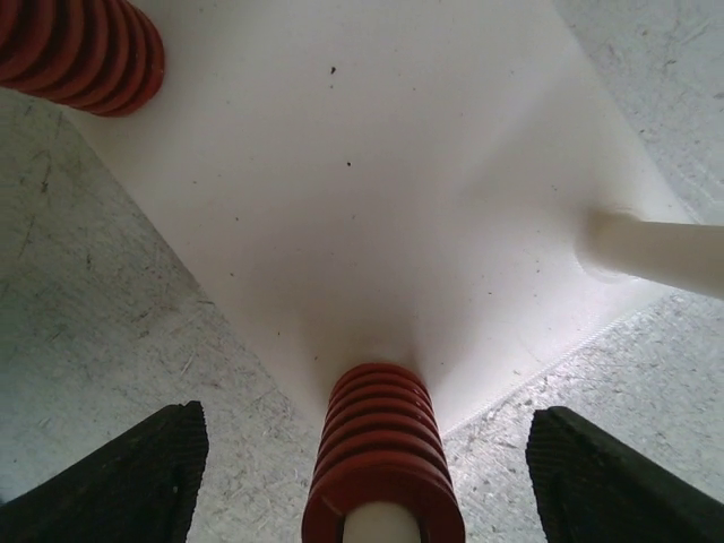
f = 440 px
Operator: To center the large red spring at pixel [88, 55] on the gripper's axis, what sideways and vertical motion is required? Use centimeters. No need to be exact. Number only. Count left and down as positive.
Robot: [6, -7]
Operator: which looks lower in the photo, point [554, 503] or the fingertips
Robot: point [554, 503]
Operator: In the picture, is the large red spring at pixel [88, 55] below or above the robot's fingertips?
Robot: above
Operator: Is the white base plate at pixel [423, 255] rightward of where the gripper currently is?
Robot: yes
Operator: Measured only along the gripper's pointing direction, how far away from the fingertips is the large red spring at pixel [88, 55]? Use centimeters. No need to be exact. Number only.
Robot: 3
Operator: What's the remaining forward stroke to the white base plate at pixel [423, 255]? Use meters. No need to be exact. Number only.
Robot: 0.05
